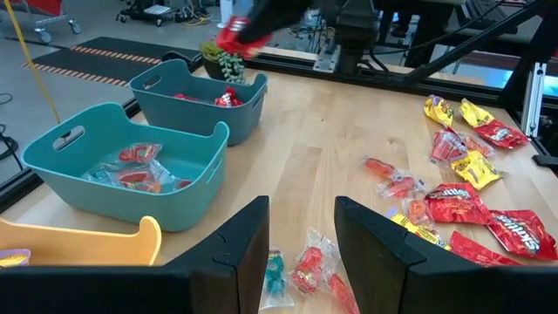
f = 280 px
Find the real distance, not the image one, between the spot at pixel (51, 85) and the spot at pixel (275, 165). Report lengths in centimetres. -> 286.2 centimetres
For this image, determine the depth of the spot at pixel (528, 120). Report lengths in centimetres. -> 55.5 centimetres
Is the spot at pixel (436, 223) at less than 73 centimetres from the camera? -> Yes
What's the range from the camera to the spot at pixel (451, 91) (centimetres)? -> 64.6 centimetres
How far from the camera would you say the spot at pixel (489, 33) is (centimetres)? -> 56.2 centimetres
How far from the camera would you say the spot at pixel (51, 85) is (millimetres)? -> 2408 millimetres
